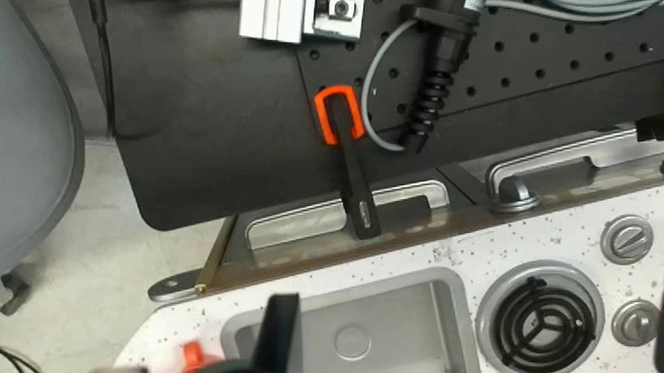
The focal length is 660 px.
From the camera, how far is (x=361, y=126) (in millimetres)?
460

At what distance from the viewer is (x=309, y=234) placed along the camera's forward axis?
776mm

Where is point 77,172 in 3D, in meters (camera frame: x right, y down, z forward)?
(-0.281, -0.015, 0.755)

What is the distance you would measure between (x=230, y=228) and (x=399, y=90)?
447 millimetres

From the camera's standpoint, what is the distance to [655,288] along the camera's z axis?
0.66 metres

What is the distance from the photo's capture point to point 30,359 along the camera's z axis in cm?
125.6

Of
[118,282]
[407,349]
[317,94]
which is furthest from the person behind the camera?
[118,282]

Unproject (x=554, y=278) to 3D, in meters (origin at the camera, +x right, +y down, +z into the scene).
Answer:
(0.224, 0.092, 0.647)

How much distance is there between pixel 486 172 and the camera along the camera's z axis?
0.78 m

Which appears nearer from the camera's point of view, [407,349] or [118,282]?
[407,349]

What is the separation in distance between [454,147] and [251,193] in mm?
153

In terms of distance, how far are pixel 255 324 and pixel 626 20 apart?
0.43 m

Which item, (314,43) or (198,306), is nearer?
(314,43)

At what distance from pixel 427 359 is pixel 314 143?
1.218 ft

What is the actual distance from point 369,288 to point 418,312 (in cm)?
10.7

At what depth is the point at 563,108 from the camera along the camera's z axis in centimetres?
47.9

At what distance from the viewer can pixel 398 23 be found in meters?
0.46

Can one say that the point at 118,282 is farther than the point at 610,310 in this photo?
Yes

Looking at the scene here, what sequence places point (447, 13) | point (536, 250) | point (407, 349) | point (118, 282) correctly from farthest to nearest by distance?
point (118, 282), point (407, 349), point (536, 250), point (447, 13)

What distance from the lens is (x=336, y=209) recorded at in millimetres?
776

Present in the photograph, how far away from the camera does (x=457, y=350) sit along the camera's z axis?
69.2 cm

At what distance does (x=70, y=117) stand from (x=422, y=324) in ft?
1.48

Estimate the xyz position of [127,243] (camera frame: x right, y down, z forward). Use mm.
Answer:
(-370, 104, 1215)
